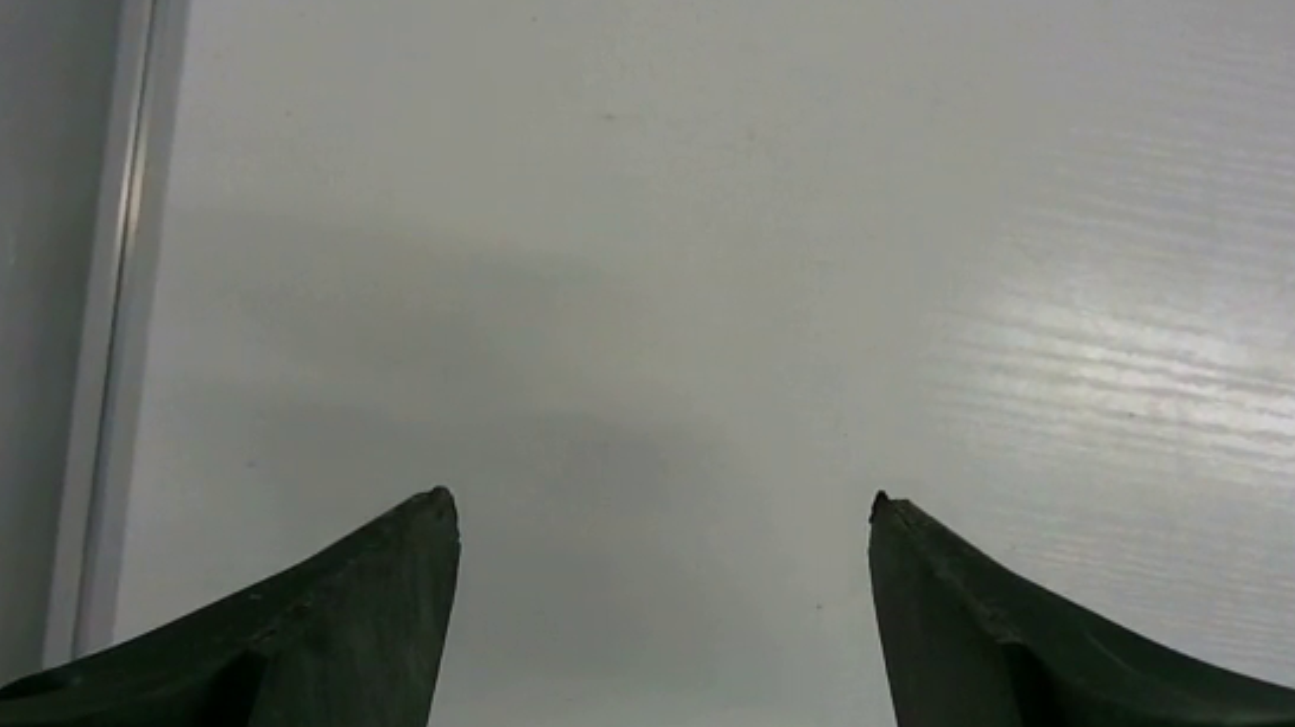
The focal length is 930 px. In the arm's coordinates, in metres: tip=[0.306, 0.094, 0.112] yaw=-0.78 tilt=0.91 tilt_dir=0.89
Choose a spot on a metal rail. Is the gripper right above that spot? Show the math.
Metal rail: at (126, 237)
Spot straight below the gripper: (727, 483)
Offset right in the picture ≈ -0.183 m
Offset up in the picture ≈ 0.075 m
Picture right, in the arm's axes = (cos(yaw), sin(yaw)) = (cos(-0.78), sin(-0.78)) = (0.711, -0.703)
Picture up, in the arm's axes = (-sin(yaw), cos(yaw)) = (0.703, 0.711)
Move = offset right * picture right + offset up * picture up = -0.183 * (0.711, -0.703) + 0.075 * (0.703, 0.711) = (-0.077, 0.182) m
Target = tip + move = (0.306, 0.094) + (-0.077, 0.182) = (0.229, 0.276) m
Length of the move = sqrt((-0.077)^2 + 0.182^2) = 0.198 m
Lined up (within 0.02 m)? 0.198 >= 0.02, so no
